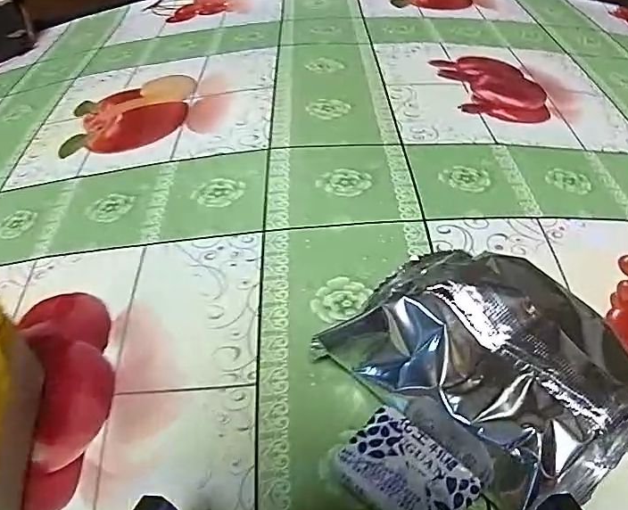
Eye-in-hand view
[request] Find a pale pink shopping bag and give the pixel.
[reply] no pale pink shopping bag in this image
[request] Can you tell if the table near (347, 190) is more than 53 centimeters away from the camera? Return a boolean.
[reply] false
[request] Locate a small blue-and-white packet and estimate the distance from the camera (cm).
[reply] (411, 482), 11.7 centimeters
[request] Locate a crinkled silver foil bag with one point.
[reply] (506, 368)
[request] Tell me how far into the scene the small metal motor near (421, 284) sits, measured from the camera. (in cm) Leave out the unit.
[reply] no small metal motor in view
